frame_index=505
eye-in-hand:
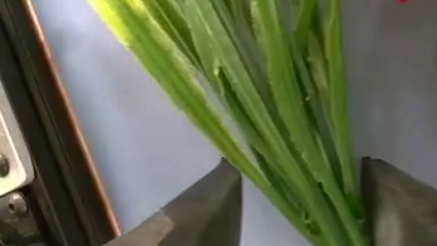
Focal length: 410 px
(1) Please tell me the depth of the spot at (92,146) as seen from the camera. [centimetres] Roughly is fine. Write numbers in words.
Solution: sixteen centimetres
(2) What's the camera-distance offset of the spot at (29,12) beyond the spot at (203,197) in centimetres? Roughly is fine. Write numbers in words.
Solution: eight centimetres
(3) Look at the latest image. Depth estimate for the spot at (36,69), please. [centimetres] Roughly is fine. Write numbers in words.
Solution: sixteen centimetres
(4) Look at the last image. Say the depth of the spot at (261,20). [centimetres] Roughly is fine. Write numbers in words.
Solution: nine centimetres
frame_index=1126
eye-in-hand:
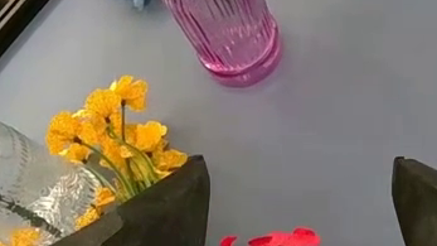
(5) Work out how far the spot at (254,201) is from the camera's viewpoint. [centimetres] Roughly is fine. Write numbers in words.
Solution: twenty-seven centimetres
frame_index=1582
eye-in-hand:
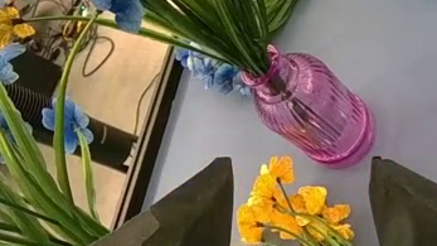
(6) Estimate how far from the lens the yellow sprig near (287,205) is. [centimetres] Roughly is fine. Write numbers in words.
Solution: thirty-one centimetres
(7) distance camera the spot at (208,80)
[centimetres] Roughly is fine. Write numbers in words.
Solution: forty-two centimetres
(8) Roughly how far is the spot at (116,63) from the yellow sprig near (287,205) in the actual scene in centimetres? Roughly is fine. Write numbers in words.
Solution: two hundred seventeen centimetres
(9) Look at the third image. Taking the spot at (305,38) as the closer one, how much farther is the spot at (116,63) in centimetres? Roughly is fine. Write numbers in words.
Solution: one hundred ninety-four centimetres
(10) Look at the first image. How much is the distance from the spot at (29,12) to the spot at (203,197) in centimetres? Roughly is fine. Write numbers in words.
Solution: twelve centimetres
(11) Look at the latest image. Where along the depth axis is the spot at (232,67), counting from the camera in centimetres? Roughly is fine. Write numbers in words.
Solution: forty-two centimetres
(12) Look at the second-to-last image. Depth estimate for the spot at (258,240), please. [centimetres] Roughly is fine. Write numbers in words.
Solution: twenty-two centimetres
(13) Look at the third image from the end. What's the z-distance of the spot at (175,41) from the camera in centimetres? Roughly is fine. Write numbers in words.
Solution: nine centimetres
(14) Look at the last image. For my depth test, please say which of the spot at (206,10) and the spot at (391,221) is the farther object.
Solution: the spot at (206,10)
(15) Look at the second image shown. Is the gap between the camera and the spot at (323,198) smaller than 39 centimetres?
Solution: yes
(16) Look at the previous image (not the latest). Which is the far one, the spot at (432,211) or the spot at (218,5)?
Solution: the spot at (218,5)
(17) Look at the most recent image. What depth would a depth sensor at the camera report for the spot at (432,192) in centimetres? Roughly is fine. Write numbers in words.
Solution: eight centimetres
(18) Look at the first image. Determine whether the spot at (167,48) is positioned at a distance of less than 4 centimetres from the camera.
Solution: no
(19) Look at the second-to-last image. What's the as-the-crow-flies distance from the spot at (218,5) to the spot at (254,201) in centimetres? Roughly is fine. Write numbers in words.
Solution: thirteen centimetres
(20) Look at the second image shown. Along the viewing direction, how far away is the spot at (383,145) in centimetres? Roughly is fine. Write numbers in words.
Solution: twenty-five centimetres
